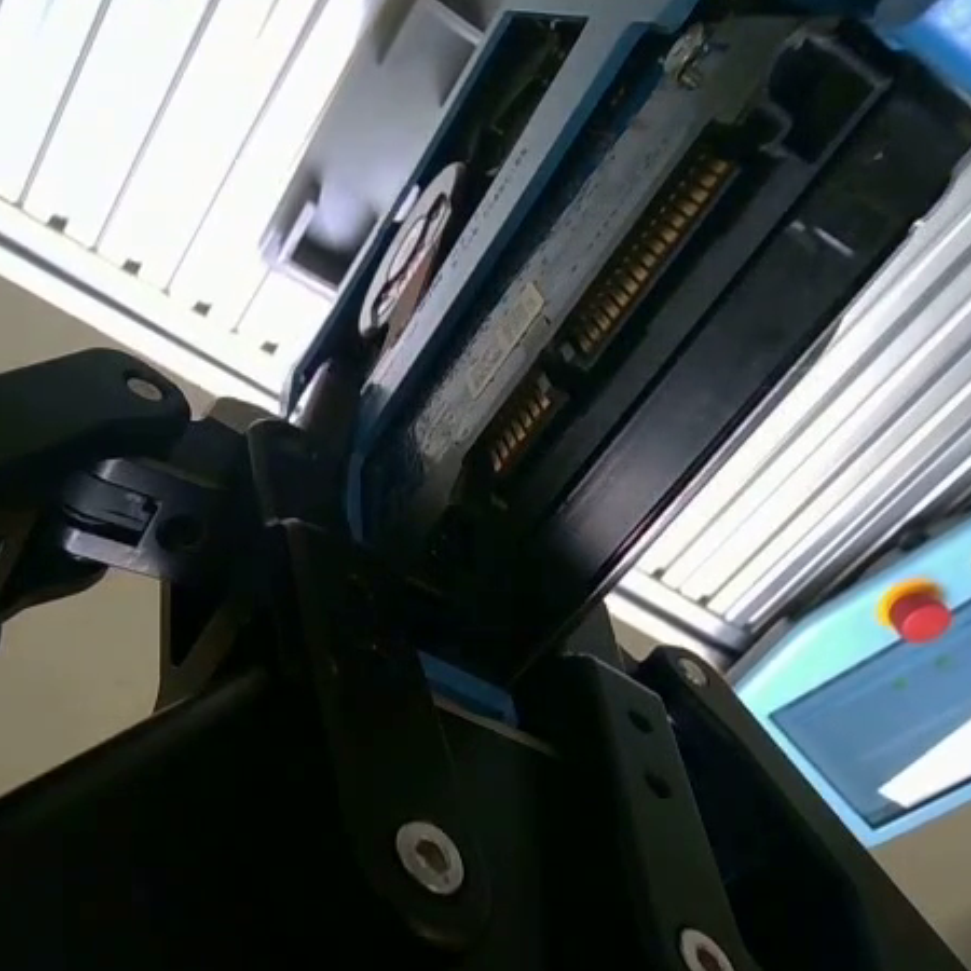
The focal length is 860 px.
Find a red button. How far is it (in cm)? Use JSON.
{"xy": [922, 618], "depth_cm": 47.4}
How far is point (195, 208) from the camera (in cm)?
42.0
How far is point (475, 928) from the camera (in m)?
0.063
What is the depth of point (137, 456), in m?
0.107
